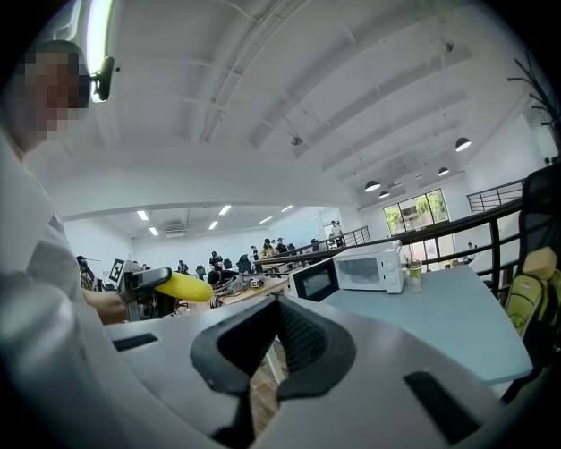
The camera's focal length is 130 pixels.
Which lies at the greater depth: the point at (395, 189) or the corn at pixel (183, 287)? The point at (395, 189).
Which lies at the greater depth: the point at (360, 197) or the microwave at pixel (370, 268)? The point at (360, 197).
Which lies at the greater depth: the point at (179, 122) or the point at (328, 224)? The point at (328, 224).
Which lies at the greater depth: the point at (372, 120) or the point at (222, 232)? The point at (222, 232).
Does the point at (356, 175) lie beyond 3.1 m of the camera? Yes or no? Yes.
